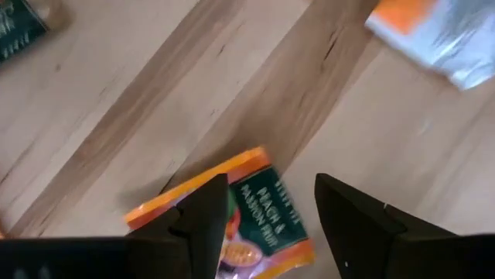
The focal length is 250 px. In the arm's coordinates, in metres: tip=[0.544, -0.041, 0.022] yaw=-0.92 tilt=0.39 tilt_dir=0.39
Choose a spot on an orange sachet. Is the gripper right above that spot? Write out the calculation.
Orange sachet: pixel (249, 211)
Spot straight below the gripper: (268, 179)
Offset right in the picture ≈ -0.010 m
Offset up in the picture ≈ -0.015 m
Picture right, in the arm's axes = (cos(yaw), sin(yaw)) = (cos(-0.92), sin(-0.92)) = (0.606, -0.796)
Picture up, in the arm's axes = (-sin(yaw), cos(yaw)) = (0.796, 0.606)
Move = offset right * picture right + offset up * picture up = -0.010 * (0.606, -0.796) + (-0.015) * (0.796, 0.606) = (-0.018, -0.001) m
Goal = tip + move = (0.544, -0.041) + (-0.018, -0.001) = (0.526, -0.042) m
Length of the move = sqrt((-0.018)^2 + (-0.001)^2) = 0.018 m
Lined up (within 0.02 m)? 0.018 < 0.02, so yes
